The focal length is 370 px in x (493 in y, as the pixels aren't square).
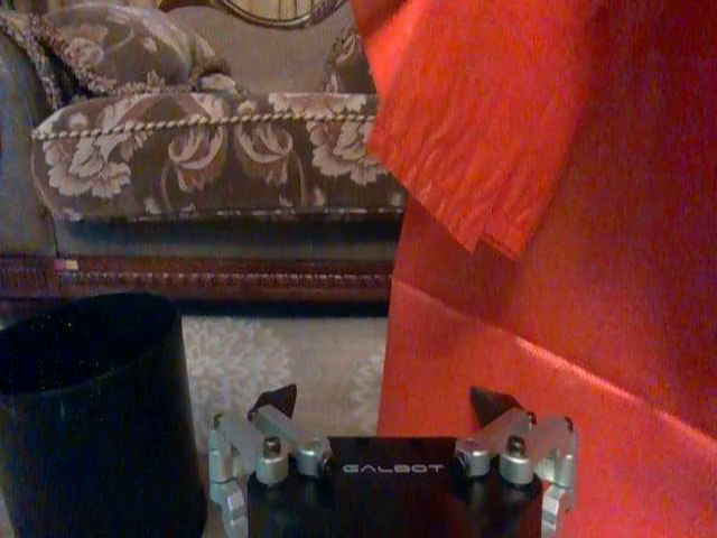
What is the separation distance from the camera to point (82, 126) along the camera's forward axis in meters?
0.822

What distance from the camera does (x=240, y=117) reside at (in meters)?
0.835

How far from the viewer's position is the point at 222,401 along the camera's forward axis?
80.8cm

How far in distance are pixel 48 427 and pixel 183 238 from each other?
625 mm

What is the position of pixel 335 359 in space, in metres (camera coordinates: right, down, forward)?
(-0.069, 0.160, 0.944)

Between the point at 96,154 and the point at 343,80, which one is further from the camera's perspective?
the point at 343,80

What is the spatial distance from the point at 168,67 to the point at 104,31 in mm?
149

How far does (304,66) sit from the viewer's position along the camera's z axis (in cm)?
160.9

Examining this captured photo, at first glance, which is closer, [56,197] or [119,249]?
[56,197]

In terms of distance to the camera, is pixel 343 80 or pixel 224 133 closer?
pixel 224 133

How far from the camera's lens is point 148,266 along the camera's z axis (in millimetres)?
971

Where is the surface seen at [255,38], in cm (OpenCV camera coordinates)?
(-47.6, -80.1, 162.3)

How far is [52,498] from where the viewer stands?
0.414 m

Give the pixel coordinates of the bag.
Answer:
(538,224)

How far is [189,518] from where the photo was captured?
0.540 meters

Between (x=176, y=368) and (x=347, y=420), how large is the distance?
1.242ft

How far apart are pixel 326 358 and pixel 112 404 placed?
572mm

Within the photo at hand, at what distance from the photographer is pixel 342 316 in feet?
3.662
